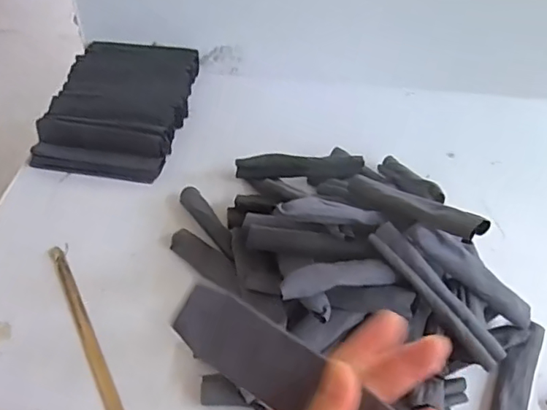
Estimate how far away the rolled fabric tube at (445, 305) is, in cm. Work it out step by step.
Opposite edges: (376, 230), (496, 366)
Real size ≈ 19.5 cm
Apparent size = √((496 - 376)² + (366 - 230)²) = 181 px
Focal length ≈ 530 px
Distance from the camera = focal length × real size / apparent size = 530 × 19.5 / 181 = 57.1 cm
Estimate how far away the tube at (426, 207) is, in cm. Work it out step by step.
Opposite edges: (346, 187), (484, 233)
Real size ≈ 16.3 cm
Apparent size = √((484 - 346)² + (233 - 187)²) = 145 px
Distance from the camera = focal length × real size / apparent size = 530 × 16.3 / 145 = 59.6 cm
